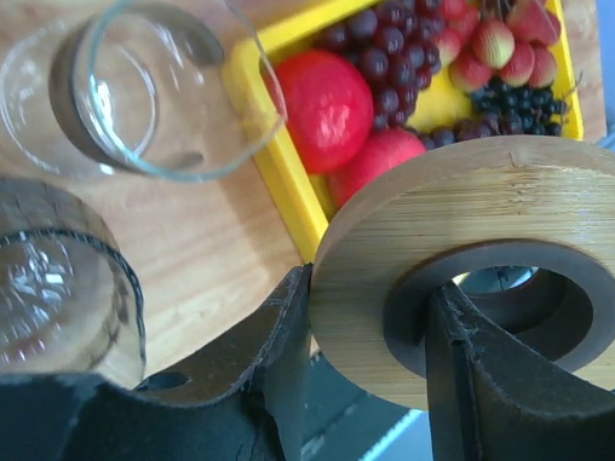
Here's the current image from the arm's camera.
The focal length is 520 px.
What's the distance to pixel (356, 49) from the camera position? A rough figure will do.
35 centimetres
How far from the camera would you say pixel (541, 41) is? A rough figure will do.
47 centimetres
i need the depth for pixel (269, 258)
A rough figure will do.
39 centimetres
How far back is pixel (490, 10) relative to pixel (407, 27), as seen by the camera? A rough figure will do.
8 centimetres
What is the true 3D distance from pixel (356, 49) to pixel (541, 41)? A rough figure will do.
23 centimetres
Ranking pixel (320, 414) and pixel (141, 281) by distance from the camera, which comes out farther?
pixel (320, 414)
